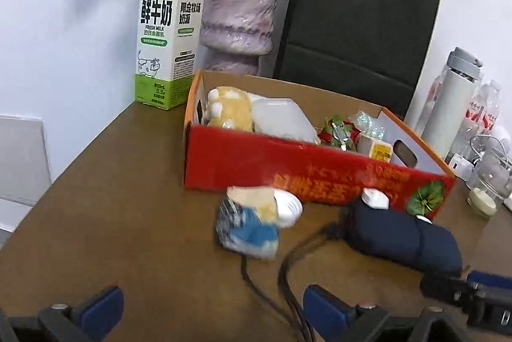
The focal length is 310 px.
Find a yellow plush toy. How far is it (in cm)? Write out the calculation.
Position in the image: (231, 110)
Opposite edges: (207, 104), (251, 111)
Apparent size = sqrt((251 - 207)^2 + (111 - 104)^2) = 45 px
Actual size: about 5.6 cm
Depth = focal length * actual size / apparent size = 310 * 5.6 / 45 = 38.6 cm
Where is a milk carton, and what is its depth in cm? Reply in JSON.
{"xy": [168, 37], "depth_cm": 39.7}
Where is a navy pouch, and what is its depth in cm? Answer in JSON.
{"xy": [402, 236], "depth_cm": 25.9}
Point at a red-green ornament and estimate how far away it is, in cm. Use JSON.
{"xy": [337, 131], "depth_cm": 42.9}
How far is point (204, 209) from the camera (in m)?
0.294
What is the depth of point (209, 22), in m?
0.455
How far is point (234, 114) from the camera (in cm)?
36.5
